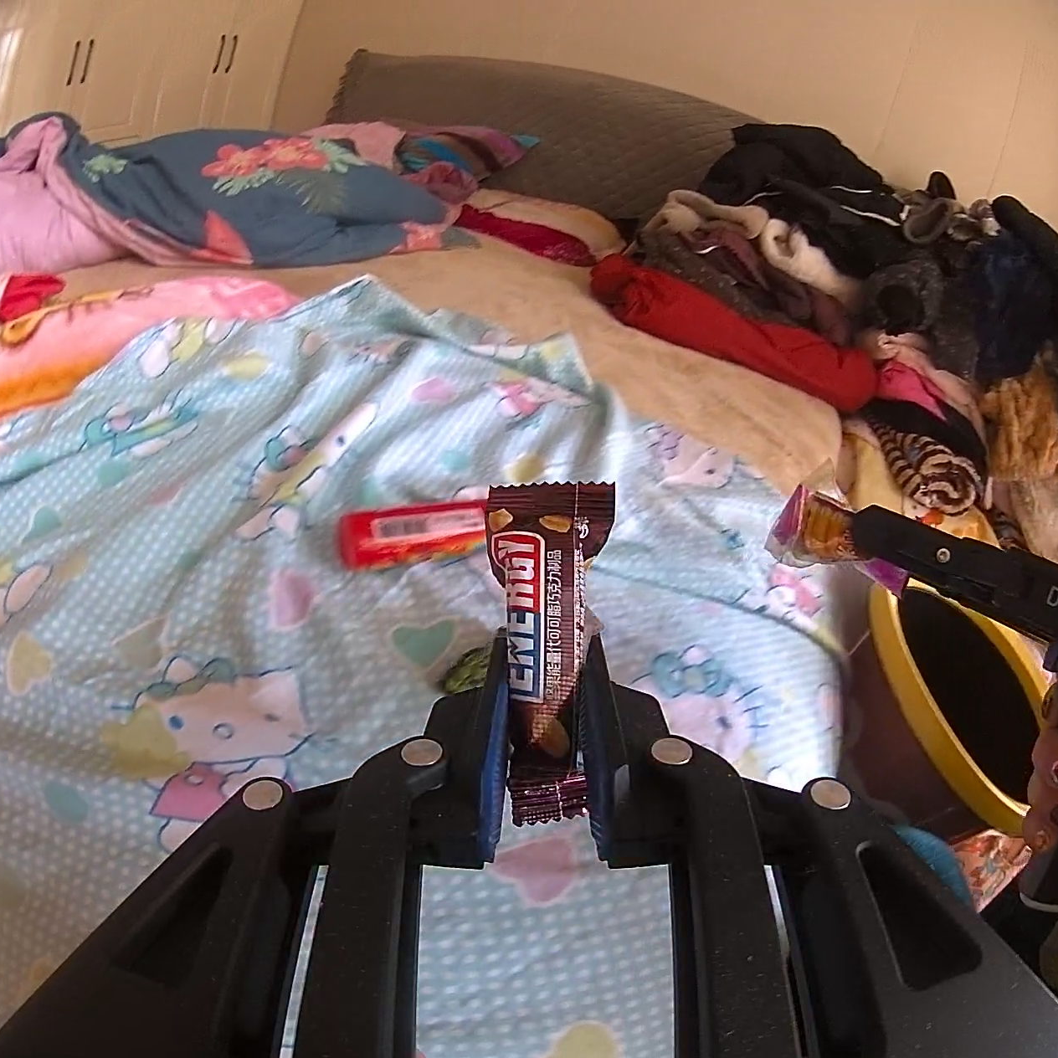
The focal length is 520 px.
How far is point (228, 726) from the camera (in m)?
0.153
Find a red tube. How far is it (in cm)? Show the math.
Location: (415, 536)
Edge pixels: (409, 507), (419, 560)
Size in pixels = √((419 - 409)² + (560 - 507)²) = 54 px
Actual size ≈ 2.7 cm
Distance = focal length · actual size / size in pixels = 520 · 2.7 / 54 = 26.0 cm
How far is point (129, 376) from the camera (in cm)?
27.0
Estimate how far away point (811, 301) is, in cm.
82.6
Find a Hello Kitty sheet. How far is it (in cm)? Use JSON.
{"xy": [164, 520], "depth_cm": 21.3}
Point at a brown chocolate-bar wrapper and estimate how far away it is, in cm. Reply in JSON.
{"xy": [551, 603], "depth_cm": 11.0}
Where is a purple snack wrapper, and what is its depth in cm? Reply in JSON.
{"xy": [808, 524], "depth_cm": 16.6}
